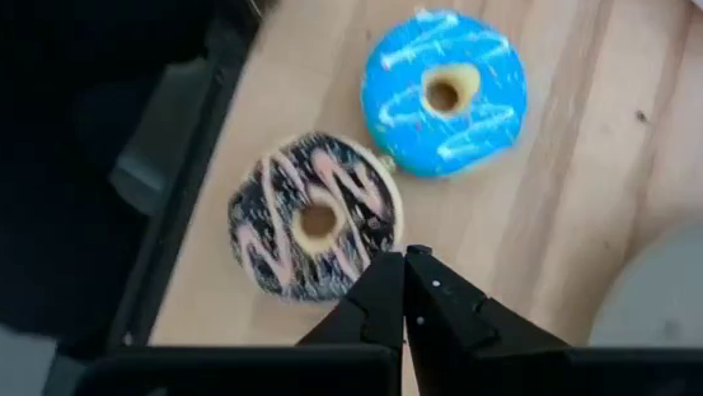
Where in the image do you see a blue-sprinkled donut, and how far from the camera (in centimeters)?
[445,75], 19.3 centimeters

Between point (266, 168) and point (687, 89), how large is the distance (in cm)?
23.5

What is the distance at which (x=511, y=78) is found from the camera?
193 mm

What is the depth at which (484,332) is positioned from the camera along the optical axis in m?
0.060

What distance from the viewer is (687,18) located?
0.226 meters

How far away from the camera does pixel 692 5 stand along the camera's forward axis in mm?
226

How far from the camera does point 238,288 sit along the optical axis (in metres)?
0.211

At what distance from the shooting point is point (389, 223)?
18.7cm

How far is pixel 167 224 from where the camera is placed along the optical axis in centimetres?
21.0

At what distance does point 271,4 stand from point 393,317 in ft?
0.644

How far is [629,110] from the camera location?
222 mm

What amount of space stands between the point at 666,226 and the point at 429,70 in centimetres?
15.9

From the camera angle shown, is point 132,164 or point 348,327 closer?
point 348,327

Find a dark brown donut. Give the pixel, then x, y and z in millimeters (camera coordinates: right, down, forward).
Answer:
(315,218), at (-16, 9, 190)

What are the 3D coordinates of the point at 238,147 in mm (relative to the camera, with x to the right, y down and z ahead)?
(-58, -26, 212)

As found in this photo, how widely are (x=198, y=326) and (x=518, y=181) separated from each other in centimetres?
18.2

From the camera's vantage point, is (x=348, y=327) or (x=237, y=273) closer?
(x=348, y=327)

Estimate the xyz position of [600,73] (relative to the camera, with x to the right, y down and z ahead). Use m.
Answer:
(0.138, -0.069, 0.222)
